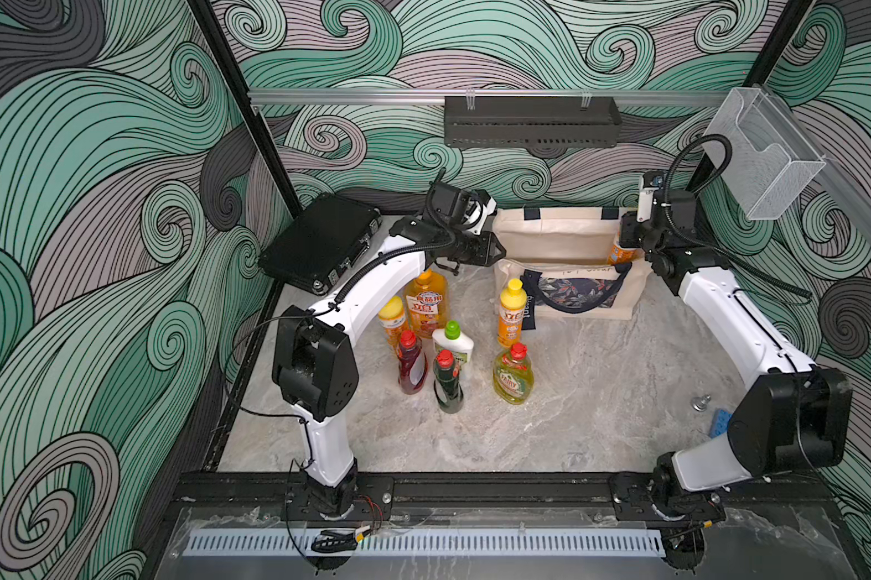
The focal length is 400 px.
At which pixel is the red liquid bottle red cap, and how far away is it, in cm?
(413, 366), 79.3 cm
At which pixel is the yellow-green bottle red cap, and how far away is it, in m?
(514, 377), 0.789 m
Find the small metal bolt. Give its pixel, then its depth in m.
(699, 403), 0.848 m
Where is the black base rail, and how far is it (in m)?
(380, 498), 0.746 m
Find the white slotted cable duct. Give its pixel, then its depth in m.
(306, 542), 0.708 m
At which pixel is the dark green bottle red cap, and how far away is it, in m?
(450, 395), 0.775 m
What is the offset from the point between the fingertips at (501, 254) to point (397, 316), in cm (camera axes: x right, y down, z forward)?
-21.0, 12.2, -5.2
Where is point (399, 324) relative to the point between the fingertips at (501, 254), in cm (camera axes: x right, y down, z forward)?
-21.0, 14.3, -2.6
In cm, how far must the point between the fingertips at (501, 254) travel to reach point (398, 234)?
29.4
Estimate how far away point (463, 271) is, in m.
1.104
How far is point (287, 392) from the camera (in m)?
0.510
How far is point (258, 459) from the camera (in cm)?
79.9
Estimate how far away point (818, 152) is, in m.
0.759
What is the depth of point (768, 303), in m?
0.920
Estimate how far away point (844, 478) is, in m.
0.732
